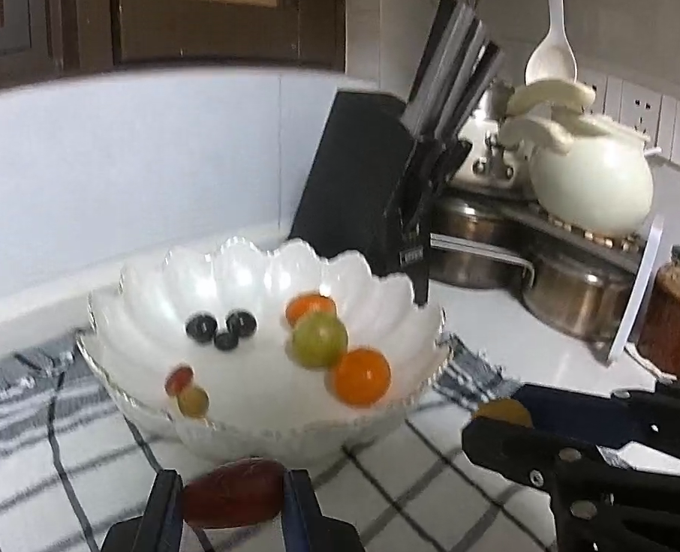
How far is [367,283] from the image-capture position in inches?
17.64

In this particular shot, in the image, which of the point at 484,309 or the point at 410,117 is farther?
the point at 484,309

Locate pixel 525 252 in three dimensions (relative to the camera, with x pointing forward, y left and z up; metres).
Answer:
(0.567, -0.241, 0.039)

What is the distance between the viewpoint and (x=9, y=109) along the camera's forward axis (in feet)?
1.00

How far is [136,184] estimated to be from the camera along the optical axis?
1.402ft

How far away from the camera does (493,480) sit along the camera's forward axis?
0.30m

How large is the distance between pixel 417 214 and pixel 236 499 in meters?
0.40

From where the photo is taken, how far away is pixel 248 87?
487 mm

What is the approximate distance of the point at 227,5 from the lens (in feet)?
1.64

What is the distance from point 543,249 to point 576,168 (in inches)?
4.65

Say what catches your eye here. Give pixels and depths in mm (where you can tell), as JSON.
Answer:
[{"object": "dark red date", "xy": [233, 493], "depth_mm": 107}, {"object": "jar", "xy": [678, 321]}]

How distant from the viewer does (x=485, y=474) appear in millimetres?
307

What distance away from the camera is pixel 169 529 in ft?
0.27

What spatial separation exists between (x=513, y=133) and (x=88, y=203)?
17.69 inches

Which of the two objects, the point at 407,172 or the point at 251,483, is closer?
the point at 251,483

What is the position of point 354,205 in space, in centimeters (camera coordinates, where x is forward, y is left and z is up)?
(46.8, -1.6, 7.2)

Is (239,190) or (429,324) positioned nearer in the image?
(429,324)

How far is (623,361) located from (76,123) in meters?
0.65
